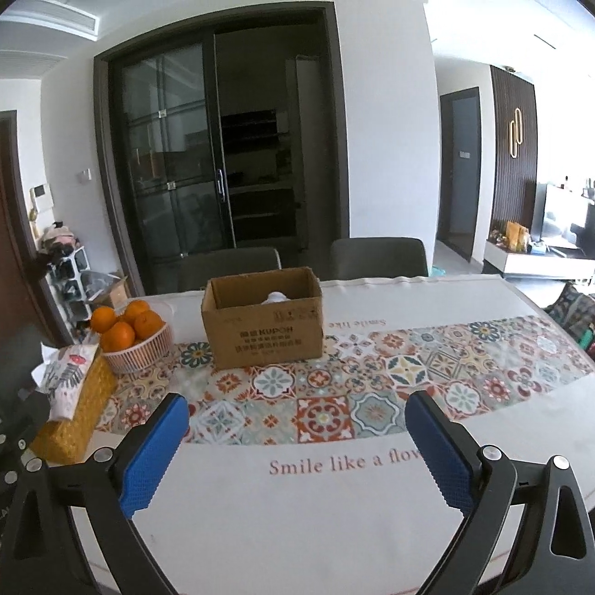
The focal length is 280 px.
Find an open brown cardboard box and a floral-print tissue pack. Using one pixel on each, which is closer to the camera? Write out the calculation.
Open brown cardboard box: at (263, 319), depth ≈ 53.4 cm
Floral-print tissue pack: at (67, 378), depth ≈ 37.2 cm
Comparison: 37.2 < 53.4
Answer: floral-print tissue pack
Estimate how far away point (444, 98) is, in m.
2.559
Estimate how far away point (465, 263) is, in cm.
291.7
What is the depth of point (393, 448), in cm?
40.0
